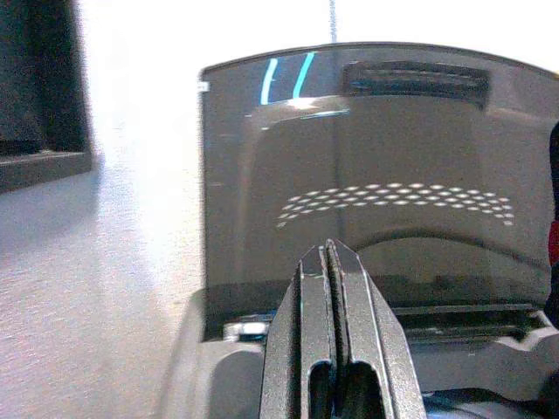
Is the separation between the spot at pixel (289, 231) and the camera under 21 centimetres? No.
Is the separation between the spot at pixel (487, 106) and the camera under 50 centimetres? Yes.
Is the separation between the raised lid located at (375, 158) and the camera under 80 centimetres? Yes.
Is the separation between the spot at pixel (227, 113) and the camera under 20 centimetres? No.
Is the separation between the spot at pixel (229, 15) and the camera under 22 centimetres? No.
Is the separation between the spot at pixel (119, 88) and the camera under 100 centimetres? Yes.
